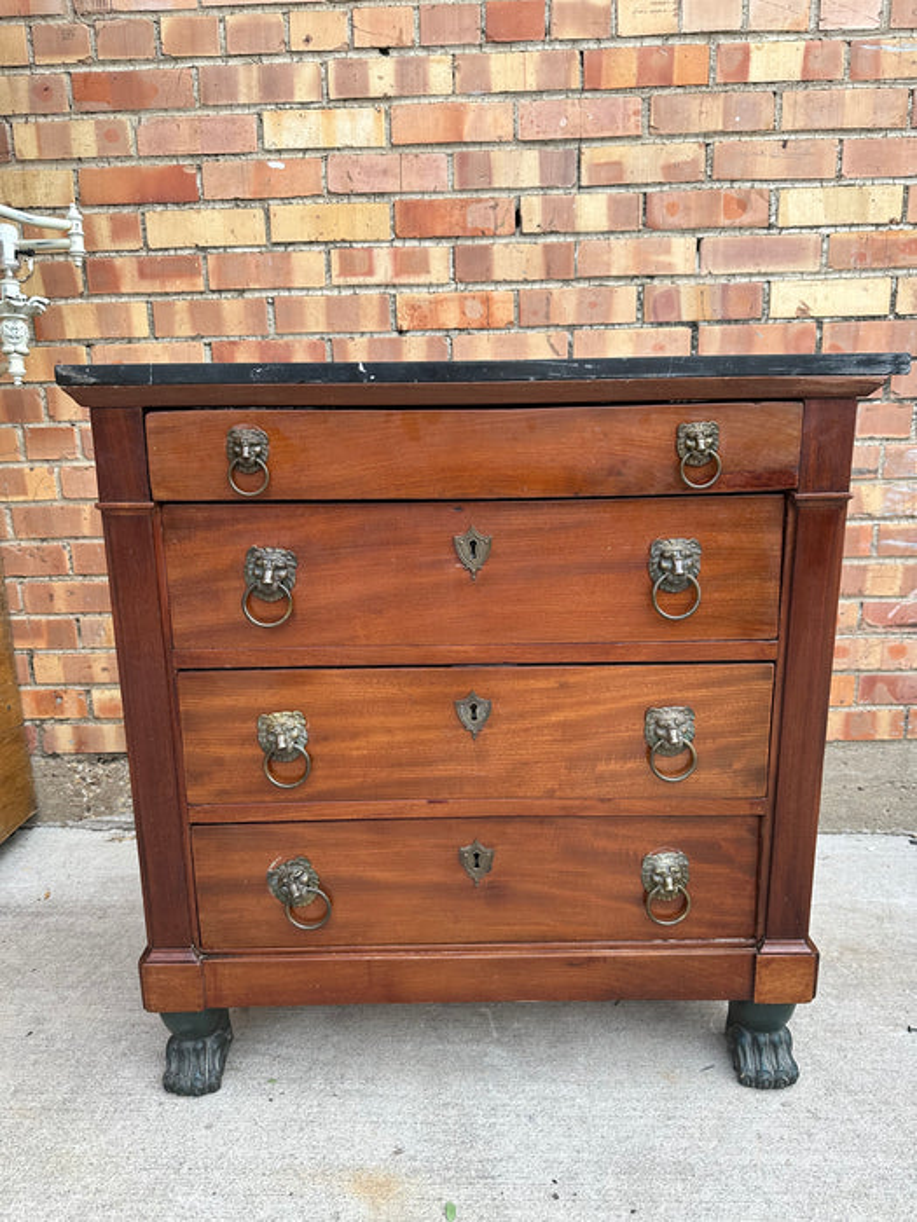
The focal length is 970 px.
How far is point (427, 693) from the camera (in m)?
1.214
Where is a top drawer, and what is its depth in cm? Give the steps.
Location: (477, 451)
Endpoints: (152, 456), (797, 446)
Size in pixels = √((797 − 152)² + (456 − 446)²) = 645 px
Physical size ≈ 76.7 cm
Distance = focal length × physical size ÷ size in pixels = 970 × 76.7 ÷ 645 = 115.3 cm
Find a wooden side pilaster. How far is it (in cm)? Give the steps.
Location: (145, 707)
Endpoints: (119, 414), (177, 1006)
Size in pixels = √((177 − 119)² + (1006 − 414)²) = 595 px
Physical size ≈ 74.1 cm
Distance = focal length × physical size ÷ size in pixels = 970 × 74.1 ÷ 595 = 120.8 cm
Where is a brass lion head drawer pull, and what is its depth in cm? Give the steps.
Location: (283, 744)
Endpoints: (280, 713), (290, 788)
Size in pixels = √((290 − 280)² + (788 − 713)²) = 76 px
Physical size ≈ 9.5 cm
Distance = focal length × physical size ÷ size in pixels = 970 × 9.5 ÷ 76 = 121.2 cm
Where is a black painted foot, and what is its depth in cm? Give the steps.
Location: (196, 1051)
Endpoints: (186, 1093), (206, 1009)
Size in pixels = √((206 − 186)² + (1093 − 1009)²) = 86 px
Physical size ≈ 11.7 cm
Distance = focal length × physical size ÷ size in pixels = 970 × 11.7 ÷ 86 = 132.0 cm
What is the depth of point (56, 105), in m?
1.715
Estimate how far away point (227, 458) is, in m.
1.149
